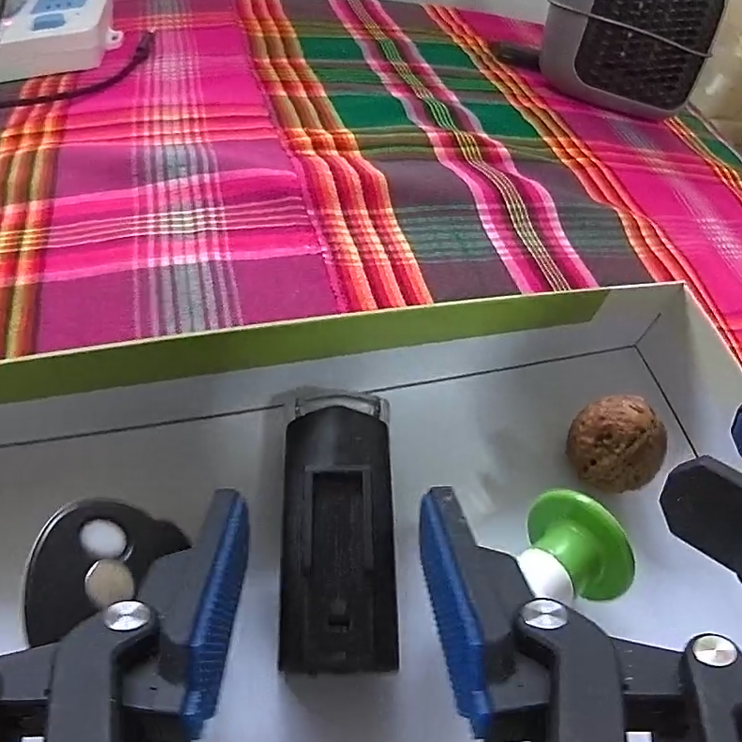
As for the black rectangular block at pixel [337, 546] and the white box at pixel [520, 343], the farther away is the white box.
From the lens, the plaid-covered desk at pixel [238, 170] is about 21.2 cm away.
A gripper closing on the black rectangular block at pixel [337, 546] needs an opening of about 2.4 cm.
